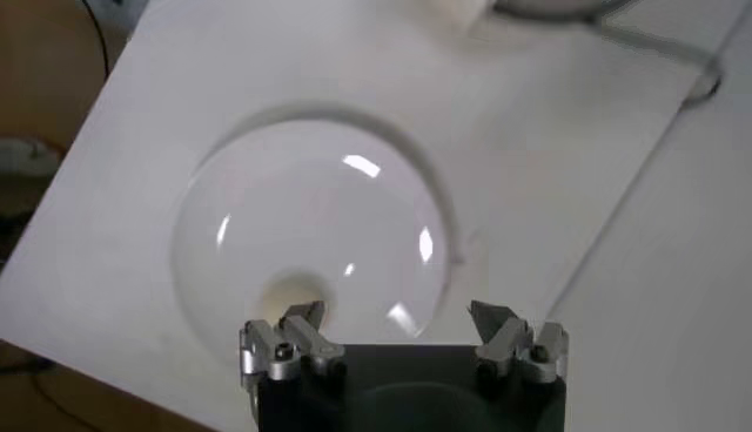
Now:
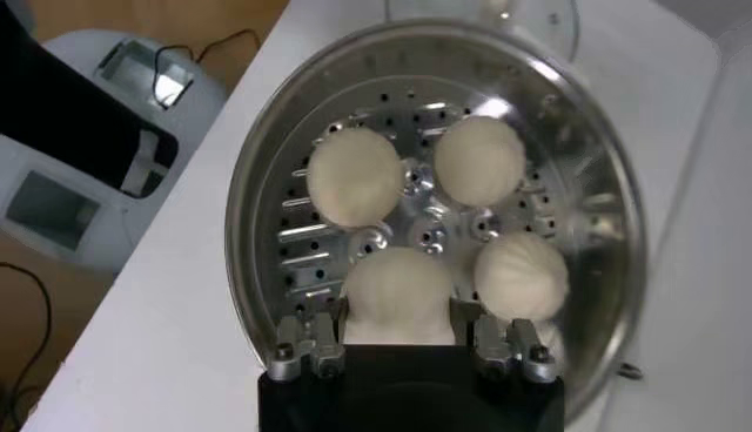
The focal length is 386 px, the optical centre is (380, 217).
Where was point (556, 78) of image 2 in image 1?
out of view
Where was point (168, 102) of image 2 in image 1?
out of view
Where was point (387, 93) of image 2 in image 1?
out of view
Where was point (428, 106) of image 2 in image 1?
out of view
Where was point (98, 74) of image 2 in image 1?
out of view
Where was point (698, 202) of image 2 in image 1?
out of view
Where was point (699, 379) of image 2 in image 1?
out of view
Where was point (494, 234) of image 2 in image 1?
out of view
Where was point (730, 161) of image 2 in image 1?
out of view
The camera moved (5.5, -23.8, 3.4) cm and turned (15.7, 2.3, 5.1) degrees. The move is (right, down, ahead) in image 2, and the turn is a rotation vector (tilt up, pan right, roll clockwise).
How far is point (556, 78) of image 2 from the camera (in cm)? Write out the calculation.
In image 1: out of view, so can't triangulate
Estimated depth ≈ 30.0 cm
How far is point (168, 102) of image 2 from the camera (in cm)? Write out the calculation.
In image 1: out of view, so can't triangulate
Estimated depth ≈ 96.6 cm
